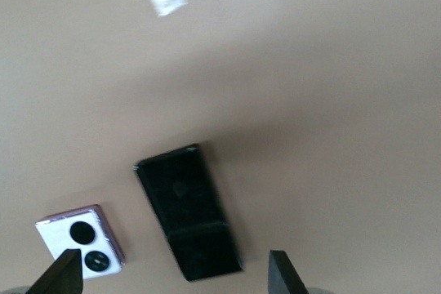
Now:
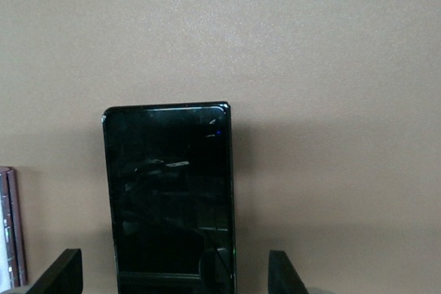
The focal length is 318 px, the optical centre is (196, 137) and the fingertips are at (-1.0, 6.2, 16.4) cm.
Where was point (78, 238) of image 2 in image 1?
[144, 234]
